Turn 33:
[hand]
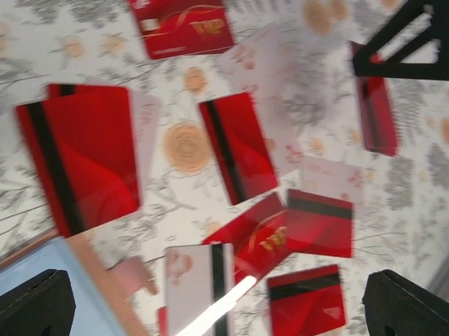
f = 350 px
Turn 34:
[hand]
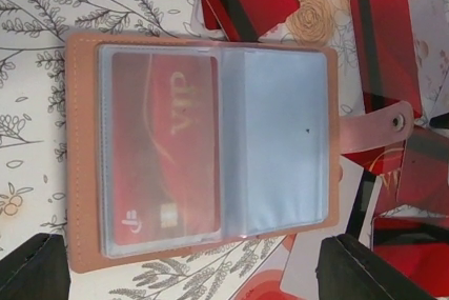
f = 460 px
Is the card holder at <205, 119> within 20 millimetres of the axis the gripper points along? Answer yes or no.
No
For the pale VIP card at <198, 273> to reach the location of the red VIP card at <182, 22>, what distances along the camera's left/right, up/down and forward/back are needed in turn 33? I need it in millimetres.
Left 14 millimetres, up 192 millimetres and forward 26 millimetres
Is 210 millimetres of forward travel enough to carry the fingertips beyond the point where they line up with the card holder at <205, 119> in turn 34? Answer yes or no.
Yes
